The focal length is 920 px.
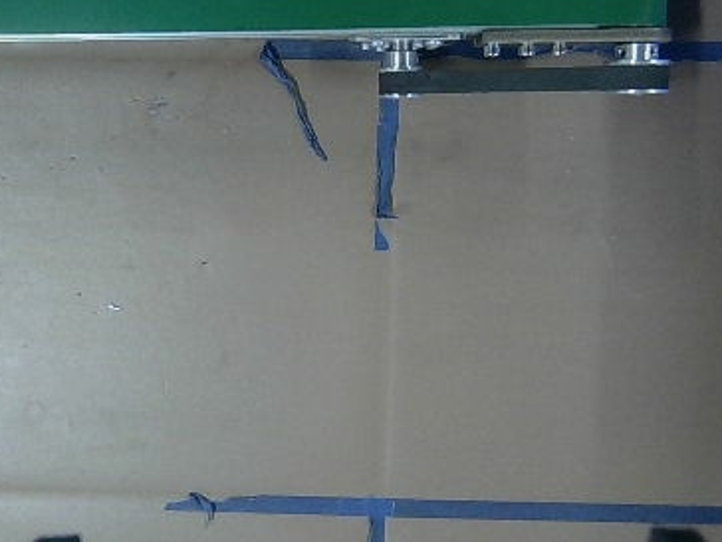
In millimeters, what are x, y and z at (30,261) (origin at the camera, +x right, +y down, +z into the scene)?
(-173, -5, 473)

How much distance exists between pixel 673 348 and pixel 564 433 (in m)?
0.07

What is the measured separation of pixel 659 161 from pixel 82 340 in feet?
1.02

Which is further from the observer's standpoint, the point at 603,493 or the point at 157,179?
the point at 603,493

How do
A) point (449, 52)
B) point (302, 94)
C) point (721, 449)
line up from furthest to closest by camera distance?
point (721, 449)
point (302, 94)
point (449, 52)

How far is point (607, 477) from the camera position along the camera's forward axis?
50.3 cm

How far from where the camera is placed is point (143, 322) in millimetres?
481

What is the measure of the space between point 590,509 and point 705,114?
213mm

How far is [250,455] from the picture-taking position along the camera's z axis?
19.47 inches

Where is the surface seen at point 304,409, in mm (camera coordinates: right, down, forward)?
(-30, 73, 491)

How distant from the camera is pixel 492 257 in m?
0.48

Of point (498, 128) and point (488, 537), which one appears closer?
point (498, 128)

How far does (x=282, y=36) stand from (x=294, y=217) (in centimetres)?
10.9

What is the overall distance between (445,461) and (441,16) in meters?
0.23

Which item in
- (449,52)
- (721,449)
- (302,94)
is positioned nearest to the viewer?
(449,52)

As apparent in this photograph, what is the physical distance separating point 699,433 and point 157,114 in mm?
326

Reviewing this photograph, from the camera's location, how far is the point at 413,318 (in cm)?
48.5

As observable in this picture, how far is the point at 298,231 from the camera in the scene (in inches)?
18.73

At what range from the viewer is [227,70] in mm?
460

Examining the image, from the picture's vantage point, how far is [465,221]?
0.48 metres

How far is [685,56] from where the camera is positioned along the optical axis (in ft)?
1.53

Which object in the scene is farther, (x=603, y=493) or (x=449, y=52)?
(x=603, y=493)

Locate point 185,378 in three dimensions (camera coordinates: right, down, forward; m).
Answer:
(-0.093, 0.057, 0.487)
